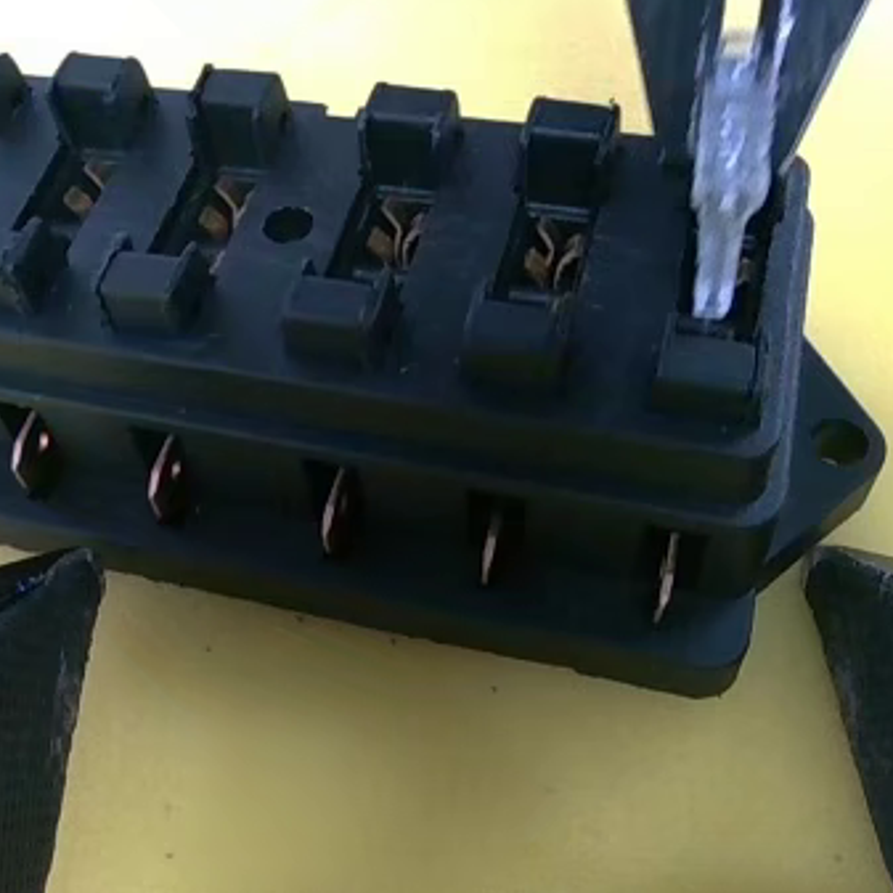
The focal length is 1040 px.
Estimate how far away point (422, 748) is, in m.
0.098
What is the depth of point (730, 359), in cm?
7.8
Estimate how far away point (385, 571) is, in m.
0.100
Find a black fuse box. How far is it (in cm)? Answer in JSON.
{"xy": [374, 369], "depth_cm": 8.8}
